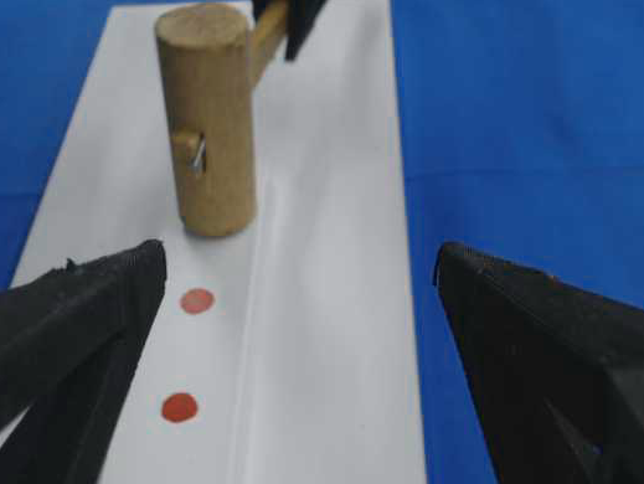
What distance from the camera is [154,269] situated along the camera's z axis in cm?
15.8

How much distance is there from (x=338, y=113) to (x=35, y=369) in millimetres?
427

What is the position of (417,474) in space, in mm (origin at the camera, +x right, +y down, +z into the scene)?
(41, 100, 343)

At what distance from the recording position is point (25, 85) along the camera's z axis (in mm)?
560

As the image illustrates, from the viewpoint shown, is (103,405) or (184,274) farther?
(184,274)

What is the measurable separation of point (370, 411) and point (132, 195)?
0.204 metres

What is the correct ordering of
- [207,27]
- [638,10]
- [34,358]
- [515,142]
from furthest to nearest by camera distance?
1. [638,10]
2. [515,142]
3. [207,27]
4. [34,358]

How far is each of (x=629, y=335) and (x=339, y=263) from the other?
0.325 metres

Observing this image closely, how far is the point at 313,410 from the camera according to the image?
36.7cm

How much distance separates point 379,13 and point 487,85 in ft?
0.377

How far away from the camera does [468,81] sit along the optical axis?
0.533 meters

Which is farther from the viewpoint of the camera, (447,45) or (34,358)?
(447,45)

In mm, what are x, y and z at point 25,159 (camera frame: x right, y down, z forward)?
(-192, -54, 504)

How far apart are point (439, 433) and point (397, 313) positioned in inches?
2.70

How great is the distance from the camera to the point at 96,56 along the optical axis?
57.9 cm

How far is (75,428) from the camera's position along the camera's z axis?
0.129 meters

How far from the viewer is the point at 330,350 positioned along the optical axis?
0.390 m

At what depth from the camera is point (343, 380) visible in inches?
14.88

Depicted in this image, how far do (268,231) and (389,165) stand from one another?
89 millimetres

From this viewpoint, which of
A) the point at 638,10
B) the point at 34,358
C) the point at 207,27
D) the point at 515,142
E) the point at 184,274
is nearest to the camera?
the point at 34,358

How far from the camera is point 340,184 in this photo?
1.544ft

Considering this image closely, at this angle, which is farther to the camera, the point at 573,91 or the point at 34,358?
the point at 573,91

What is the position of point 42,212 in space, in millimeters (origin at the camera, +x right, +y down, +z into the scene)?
(-167, -17, 467)
